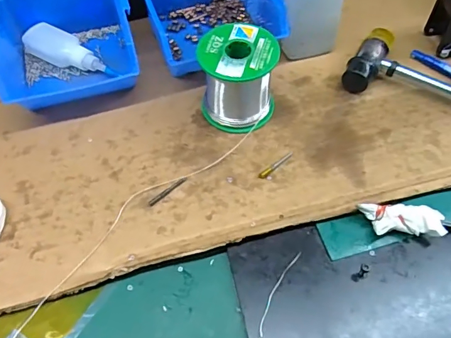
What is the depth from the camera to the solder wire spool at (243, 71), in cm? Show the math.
Edge pixels: (238, 23), (238, 133)
Physical size across the line of sight ≈ 9.9 cm
Apparent size = 133 - 23 = 110 px
Focal length ≈ 430 px
Distance = focal length × physical size / apparent size = 430 × 9.9 / 110 = 38.7 cm
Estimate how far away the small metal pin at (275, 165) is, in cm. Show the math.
Edge pixels: (259, 178), (292, 153)
Physical size across the line of sight ≈ 3.6 cm
Apparent size = √((292 - 259)² + (178 - 153)²) = 41 px
Distance = focal length × physical size / apparent size = 430 × 3.6 / 41 = 37.8 cm
